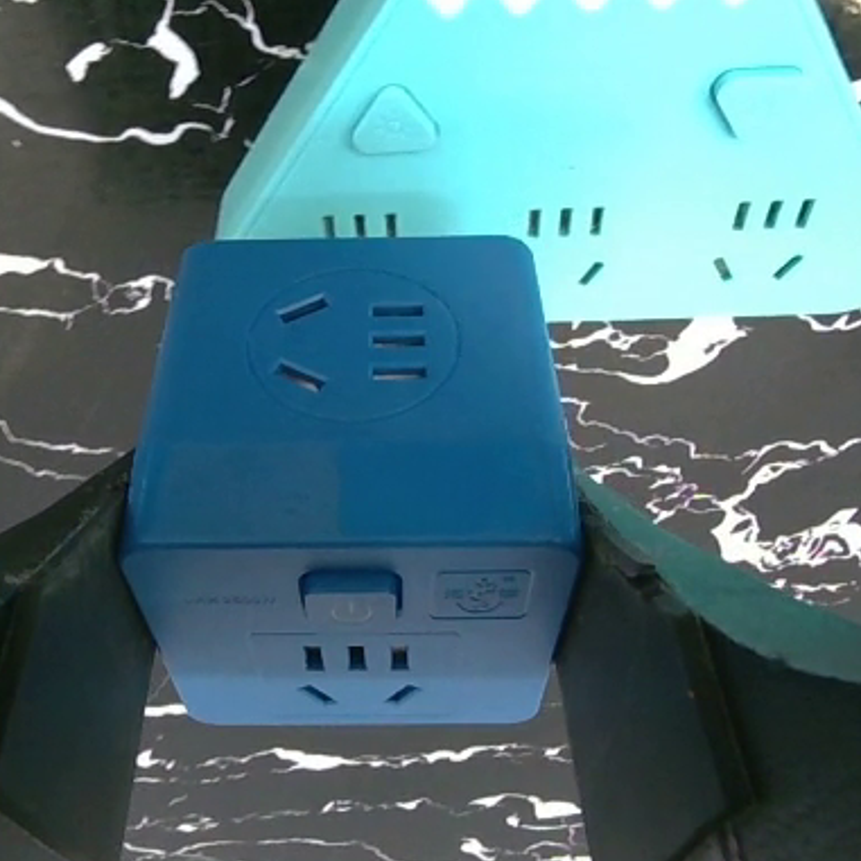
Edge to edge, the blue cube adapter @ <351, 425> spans 5.8 cm.
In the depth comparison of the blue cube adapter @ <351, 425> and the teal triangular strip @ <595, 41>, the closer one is the blue cube adapter.
